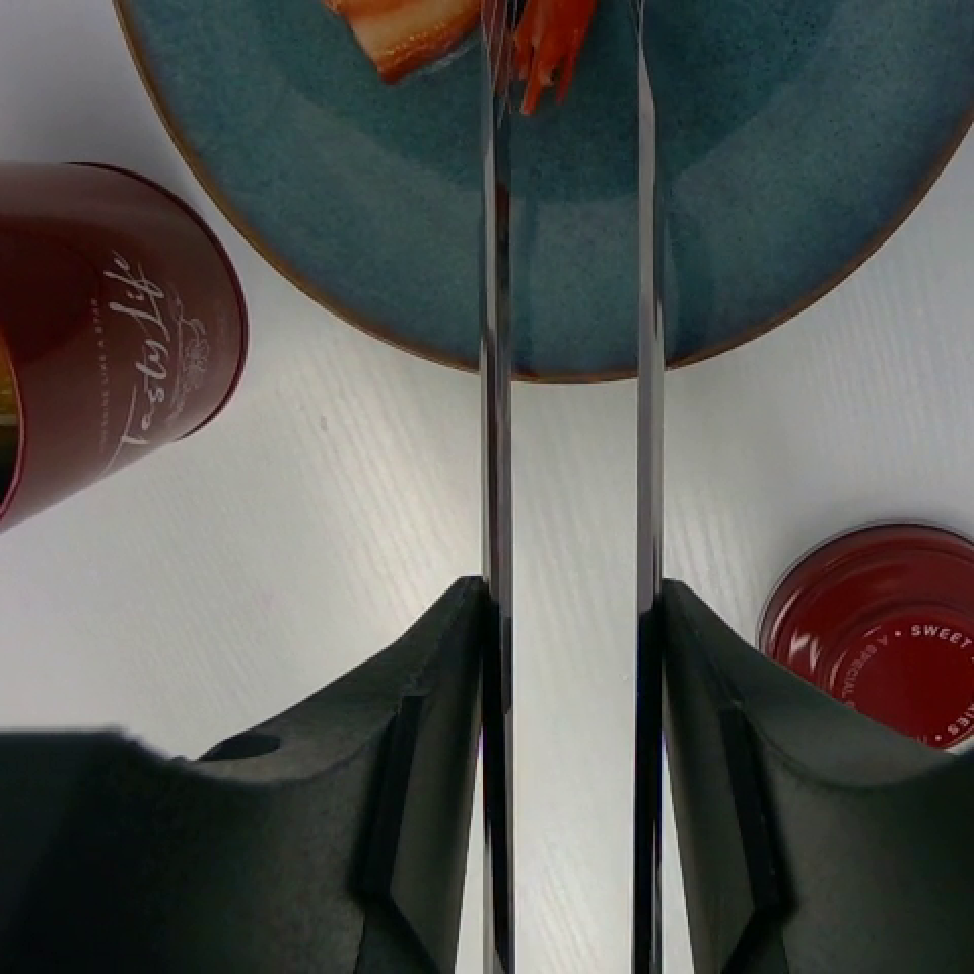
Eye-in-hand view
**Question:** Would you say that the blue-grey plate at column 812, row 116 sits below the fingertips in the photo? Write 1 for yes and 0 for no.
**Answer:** 0.

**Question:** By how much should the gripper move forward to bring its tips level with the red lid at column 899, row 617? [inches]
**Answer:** Roughly 1.7 inches.

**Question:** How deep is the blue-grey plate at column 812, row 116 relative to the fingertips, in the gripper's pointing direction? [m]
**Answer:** Roughly 0.121 meters.

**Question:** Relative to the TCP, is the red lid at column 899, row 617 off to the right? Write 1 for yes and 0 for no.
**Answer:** 1

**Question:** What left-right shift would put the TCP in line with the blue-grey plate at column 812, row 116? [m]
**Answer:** 0.061 meters right.

